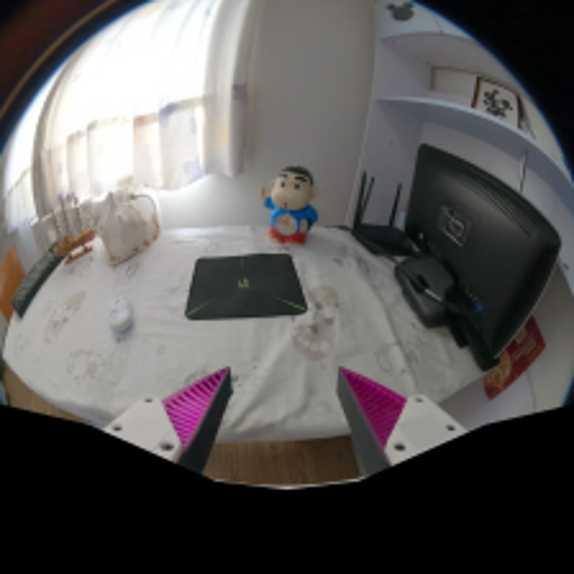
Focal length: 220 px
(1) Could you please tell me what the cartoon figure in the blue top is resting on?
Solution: It is resting on the table with the pale patterned cloth.
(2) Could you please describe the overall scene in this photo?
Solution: The photo shows a table covered with a pale patterned cloth, beside a bright curtained window and some white shelves. On the table are several items, including a cartoon-like figure, a dark screen and a flat black item with green accents. Two gripper fingers with magenta ridged pads reach in from the bottom.
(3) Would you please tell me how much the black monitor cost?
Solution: I'm sorry, but the monitor's price can't be told from this photo.
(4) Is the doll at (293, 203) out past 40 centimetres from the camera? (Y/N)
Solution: Y
